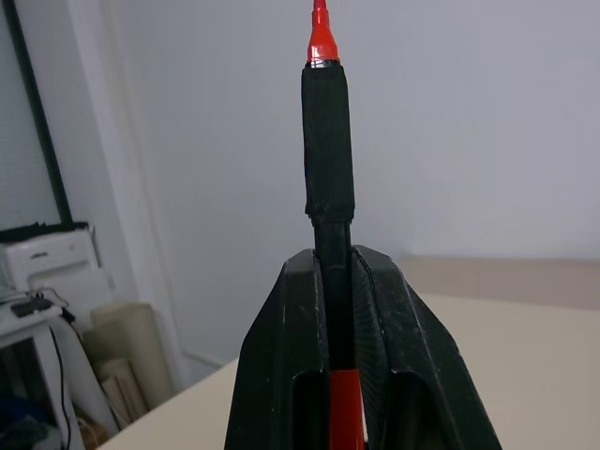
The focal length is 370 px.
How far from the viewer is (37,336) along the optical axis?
36.91 inches

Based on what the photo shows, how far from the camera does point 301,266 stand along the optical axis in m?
0.085

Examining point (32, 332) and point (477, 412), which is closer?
point (477, 412)

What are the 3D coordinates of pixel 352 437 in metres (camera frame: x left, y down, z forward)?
(-0.012, 0.050, 0.086)

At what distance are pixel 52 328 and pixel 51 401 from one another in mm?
194

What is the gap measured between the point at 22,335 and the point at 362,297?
113.3 cm

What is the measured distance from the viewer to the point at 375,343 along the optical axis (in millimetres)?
63

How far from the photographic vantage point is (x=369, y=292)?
74 millimetres

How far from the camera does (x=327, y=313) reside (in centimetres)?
8.9

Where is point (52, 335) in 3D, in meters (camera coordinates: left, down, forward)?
(0.656, 0.286, 0.963)

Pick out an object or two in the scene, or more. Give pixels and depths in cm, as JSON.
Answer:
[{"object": "red marker", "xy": [326, 141], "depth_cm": 9.4}]

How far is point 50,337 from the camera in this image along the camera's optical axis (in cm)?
95.7

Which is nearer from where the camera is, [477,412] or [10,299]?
[477,412]

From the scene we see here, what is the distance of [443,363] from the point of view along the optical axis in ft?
0.198

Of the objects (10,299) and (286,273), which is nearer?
(286,273)

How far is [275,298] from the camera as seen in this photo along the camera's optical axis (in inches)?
2.97

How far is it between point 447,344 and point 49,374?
3.889ft
